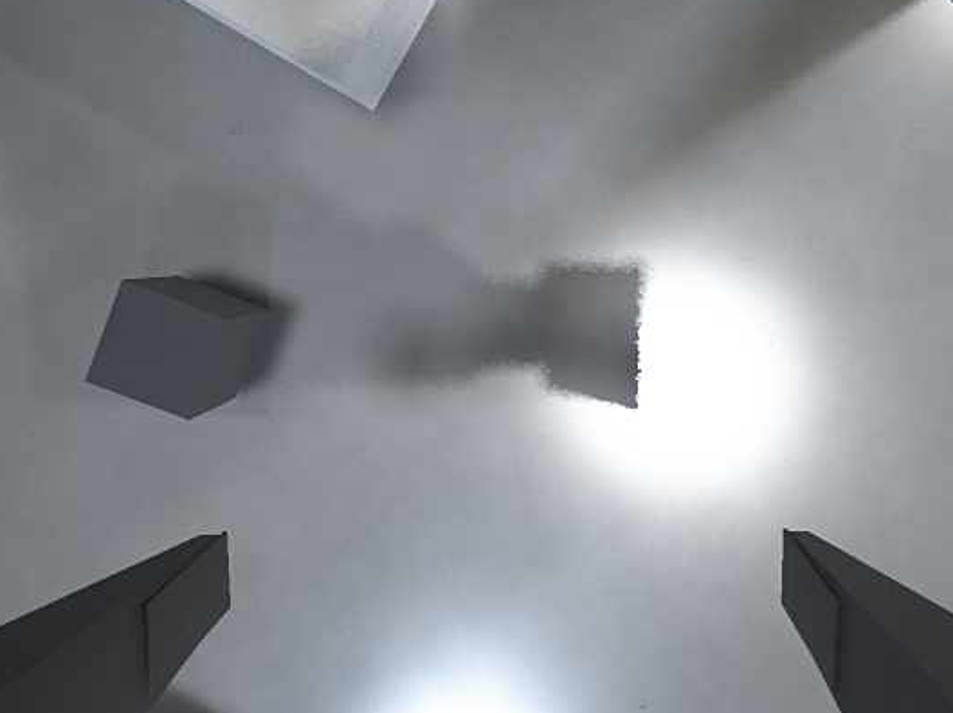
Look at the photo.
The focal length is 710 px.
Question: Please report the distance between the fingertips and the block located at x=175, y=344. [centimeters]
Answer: 10.9

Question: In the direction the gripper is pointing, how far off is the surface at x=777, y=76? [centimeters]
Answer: 9.1

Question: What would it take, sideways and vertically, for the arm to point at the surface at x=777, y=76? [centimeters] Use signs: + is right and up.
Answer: 7.4, 10.6

